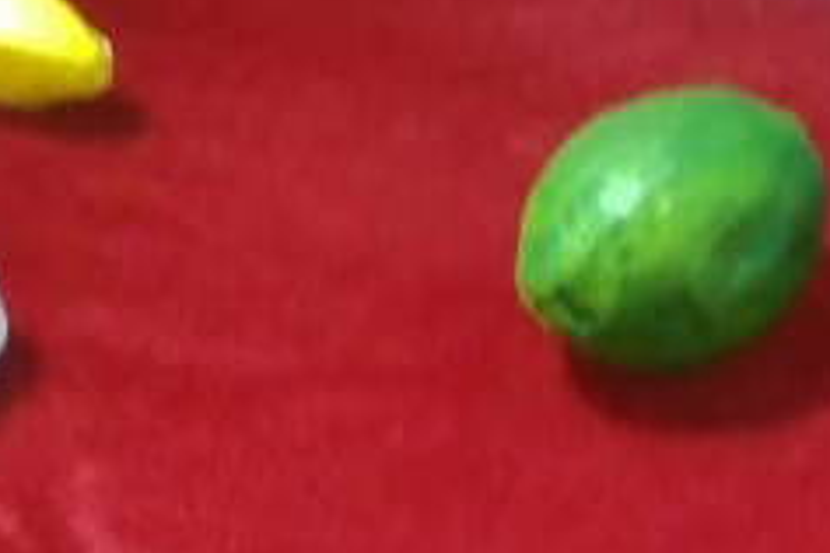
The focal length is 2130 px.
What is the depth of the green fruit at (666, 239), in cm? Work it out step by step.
True size ≈ 7.6 cm
Edge pixels: (606, 361), (740, 92)
Apparent size = √((740 - 606)² + (361 - 92)²) = 301 px
Distance from the camera = focal length · true size / apparent size = 2130 · 7.6 / 301 = 53.8 cm
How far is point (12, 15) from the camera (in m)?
0.595
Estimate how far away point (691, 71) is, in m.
0.636
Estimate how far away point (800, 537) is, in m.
0.516
